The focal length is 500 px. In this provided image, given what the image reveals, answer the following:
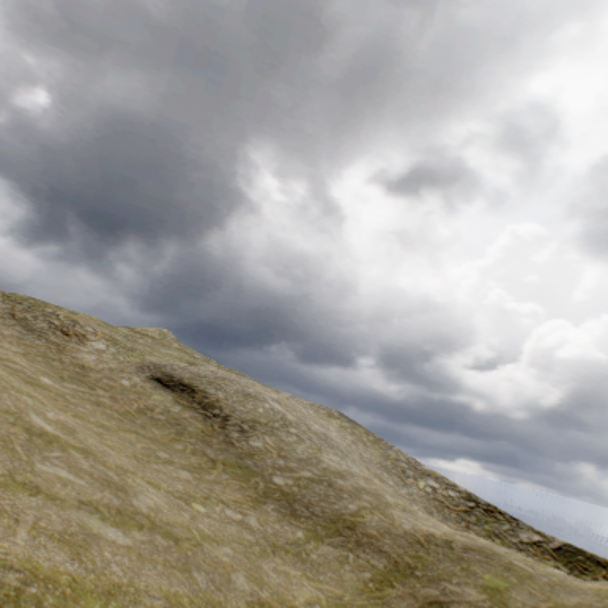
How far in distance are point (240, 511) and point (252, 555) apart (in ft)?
12.7

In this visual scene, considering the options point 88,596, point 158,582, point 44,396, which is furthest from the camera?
point 44,396

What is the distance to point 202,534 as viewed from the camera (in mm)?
14075

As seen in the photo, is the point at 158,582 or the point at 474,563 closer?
the point at 158,582

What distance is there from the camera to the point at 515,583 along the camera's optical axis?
18.1 meters

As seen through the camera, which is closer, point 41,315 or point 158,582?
point 158,582

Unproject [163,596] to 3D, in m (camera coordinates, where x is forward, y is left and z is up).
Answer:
(9.32, 2.80, -5.82)

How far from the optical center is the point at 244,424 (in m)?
28.5

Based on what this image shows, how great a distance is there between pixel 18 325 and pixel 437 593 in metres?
29.7

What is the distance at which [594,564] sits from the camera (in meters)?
36.7

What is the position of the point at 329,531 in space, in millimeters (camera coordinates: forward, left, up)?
(19440, -984, -9172)

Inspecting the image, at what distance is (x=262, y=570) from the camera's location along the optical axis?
46.5 ft

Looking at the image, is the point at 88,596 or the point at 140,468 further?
the point at 140,468

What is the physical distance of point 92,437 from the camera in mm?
17369

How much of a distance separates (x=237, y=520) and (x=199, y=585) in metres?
6.84

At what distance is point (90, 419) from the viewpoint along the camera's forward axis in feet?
68.2

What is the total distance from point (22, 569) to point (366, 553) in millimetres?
14316

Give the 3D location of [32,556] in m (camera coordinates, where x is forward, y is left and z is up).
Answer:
(7.51, 4.39, -4.11)

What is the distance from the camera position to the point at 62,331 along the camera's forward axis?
1431 inches

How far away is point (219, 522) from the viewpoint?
1647 centimetres

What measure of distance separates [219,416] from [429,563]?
14416mm

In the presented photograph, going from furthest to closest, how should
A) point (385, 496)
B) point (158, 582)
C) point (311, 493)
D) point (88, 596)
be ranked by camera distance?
point (385, 496)
point (311, 493)
point (158, 582)
point (88, 596)

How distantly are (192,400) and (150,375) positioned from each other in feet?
15.5
